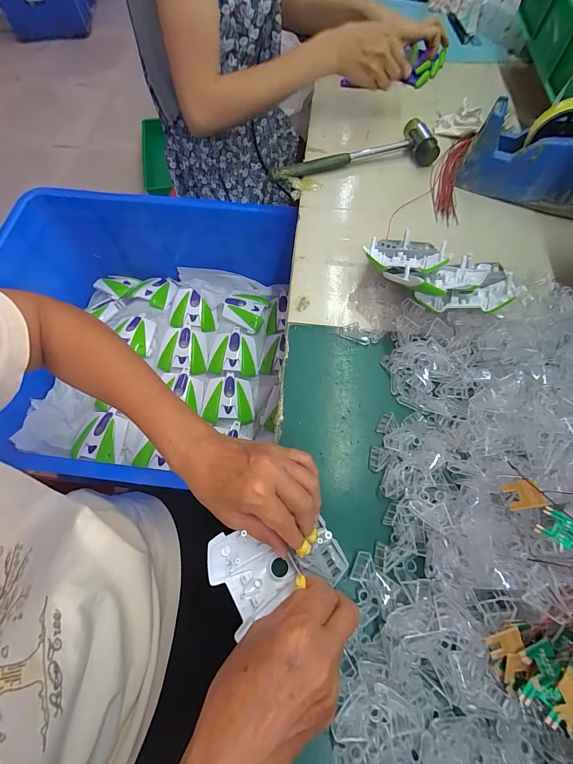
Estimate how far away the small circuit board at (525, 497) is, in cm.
26.8
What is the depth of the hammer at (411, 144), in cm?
51.0
